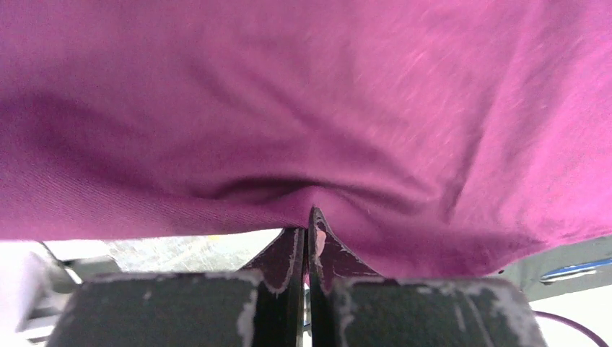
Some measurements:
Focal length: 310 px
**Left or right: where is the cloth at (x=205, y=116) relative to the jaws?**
left

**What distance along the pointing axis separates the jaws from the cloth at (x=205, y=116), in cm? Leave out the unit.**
4.5

